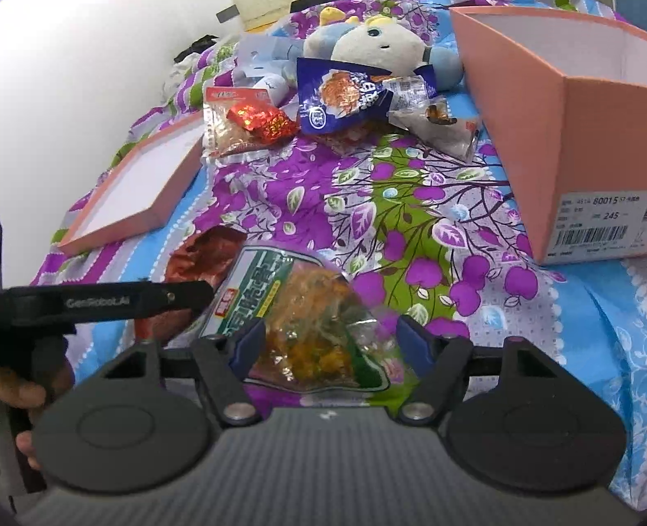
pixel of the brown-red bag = column 202, row 259
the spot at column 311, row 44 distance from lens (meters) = 0.38
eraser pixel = Not in this picture.
